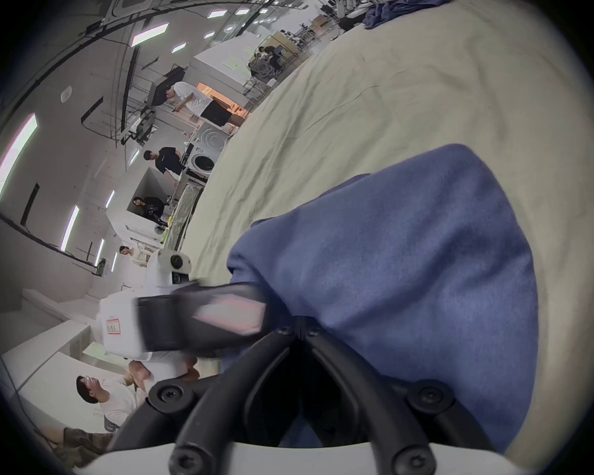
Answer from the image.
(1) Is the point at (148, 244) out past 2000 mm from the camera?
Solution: Yes.
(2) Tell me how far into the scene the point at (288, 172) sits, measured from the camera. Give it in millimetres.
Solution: About 234 mm from the camera.
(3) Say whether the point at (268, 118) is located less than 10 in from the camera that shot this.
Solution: No.
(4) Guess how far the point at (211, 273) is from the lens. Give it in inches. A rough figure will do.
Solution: 13 in.
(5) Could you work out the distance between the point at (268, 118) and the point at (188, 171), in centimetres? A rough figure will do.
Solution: ~305 cm
